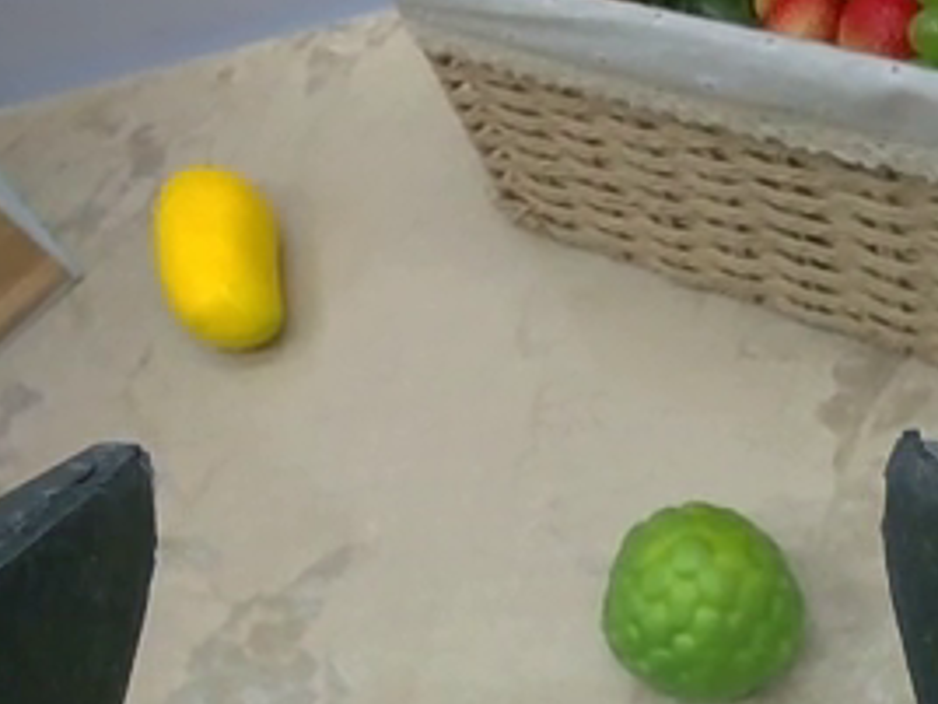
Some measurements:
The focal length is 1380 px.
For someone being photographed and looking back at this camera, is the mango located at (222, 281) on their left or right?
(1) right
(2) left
1
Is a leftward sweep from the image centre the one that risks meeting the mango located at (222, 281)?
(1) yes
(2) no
1
